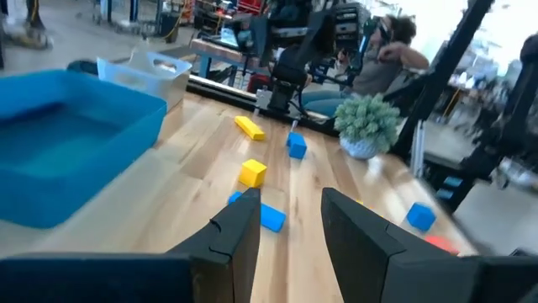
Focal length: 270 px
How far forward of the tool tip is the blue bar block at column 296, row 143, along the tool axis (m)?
Around 0.423 meters forward.
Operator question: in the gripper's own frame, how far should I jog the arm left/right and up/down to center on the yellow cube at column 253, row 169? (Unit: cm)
Shift 3.7 centimeters left and 10.7 centimeters down.
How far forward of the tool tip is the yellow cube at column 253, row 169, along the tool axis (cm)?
Close to 28.1 centimeters.
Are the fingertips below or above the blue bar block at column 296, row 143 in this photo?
In the photo, the fingertips are below the blue bar block at column 296, row 143.
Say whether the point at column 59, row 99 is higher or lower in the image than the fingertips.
In the image, the point at column 59, row 99 appears higher than the fingertips.
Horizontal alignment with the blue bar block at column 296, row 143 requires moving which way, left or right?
It's right for the blue bar block at column 296, row 143.
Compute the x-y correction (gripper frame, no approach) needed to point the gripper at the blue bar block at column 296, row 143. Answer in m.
Shift 0.039 meters right and 0.110 meters down.
